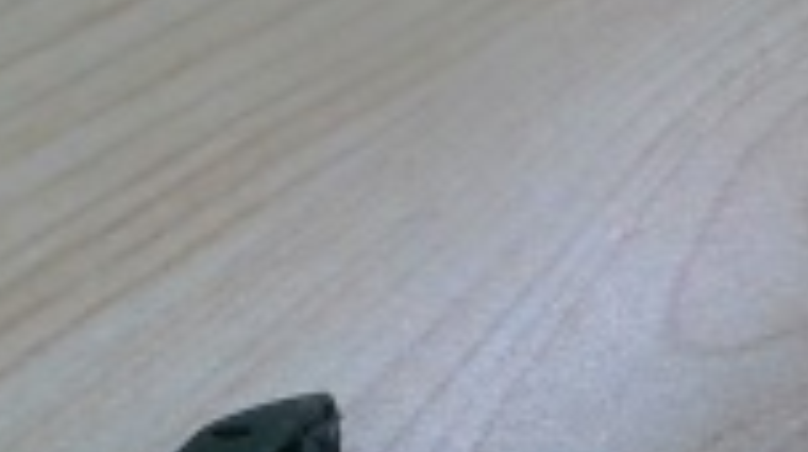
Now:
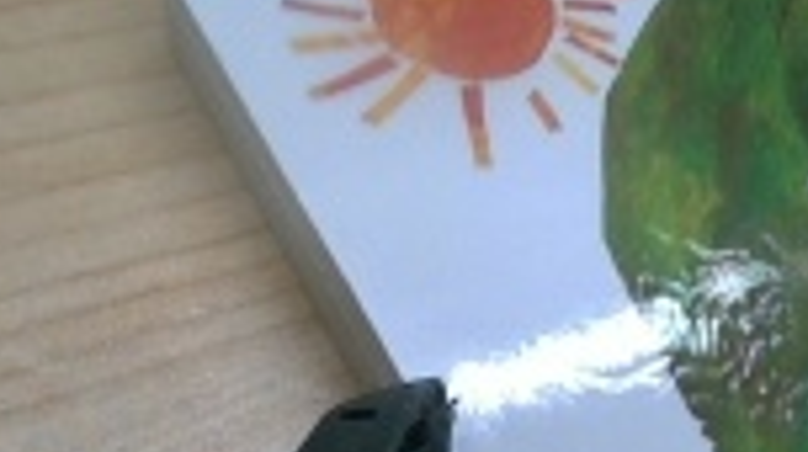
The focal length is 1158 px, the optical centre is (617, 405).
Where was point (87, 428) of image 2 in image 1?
out of view
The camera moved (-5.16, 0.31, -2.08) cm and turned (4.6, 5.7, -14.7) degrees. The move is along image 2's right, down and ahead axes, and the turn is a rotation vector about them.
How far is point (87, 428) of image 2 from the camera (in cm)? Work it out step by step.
In image 1: out of view, so can't triangulate
Estimated depth ≈ 11.2 cm
